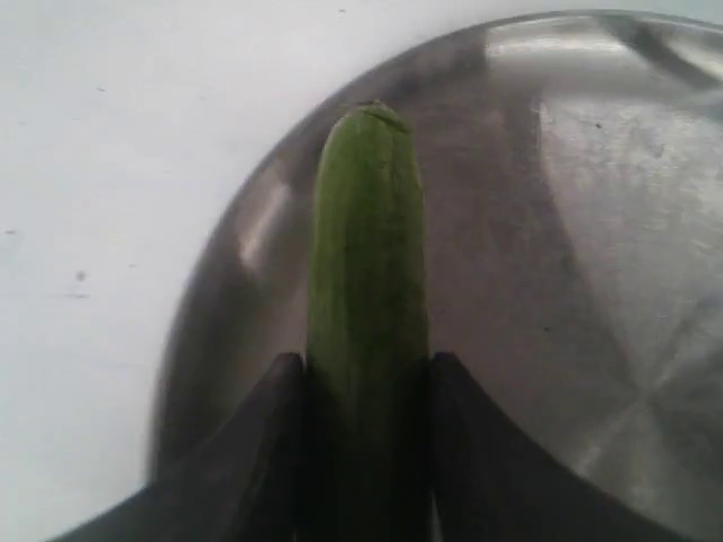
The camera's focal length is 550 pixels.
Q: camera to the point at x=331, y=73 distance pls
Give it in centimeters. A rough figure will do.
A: 20 centimeters
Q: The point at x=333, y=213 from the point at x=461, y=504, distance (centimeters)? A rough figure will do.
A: 6 centimeters
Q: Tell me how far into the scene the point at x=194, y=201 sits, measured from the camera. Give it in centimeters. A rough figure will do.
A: 18 centimeters
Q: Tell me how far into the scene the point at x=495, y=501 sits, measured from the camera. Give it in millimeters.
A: 67 millimeters
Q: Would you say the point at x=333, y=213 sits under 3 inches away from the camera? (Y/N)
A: N
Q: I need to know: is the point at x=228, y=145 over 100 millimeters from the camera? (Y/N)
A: Y
